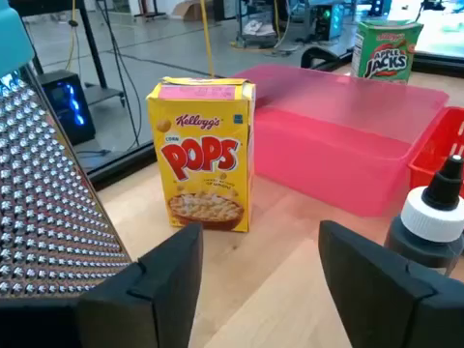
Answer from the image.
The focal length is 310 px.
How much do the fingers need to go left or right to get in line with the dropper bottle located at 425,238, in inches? My estimate is 3.4 inches to the right.
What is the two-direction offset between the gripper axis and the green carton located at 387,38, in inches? You'd move 7.5 inches to the right and 3.4 inches up.
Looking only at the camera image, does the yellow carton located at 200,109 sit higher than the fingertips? Yes.
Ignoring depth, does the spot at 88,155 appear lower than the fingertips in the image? No.
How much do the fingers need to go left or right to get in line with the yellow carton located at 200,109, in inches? My estimate is 1.2 inches to the left.
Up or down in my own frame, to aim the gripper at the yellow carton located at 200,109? The gripper should go up.
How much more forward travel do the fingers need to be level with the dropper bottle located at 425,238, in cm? Still 3.8 centimetres.
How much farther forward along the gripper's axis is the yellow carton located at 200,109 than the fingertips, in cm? Approximately 12.7 centimetres.
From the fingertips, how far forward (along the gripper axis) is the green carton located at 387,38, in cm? 33.7 centimetres forward.
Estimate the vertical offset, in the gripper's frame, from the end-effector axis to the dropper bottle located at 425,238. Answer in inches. Move 1.0 inches down.
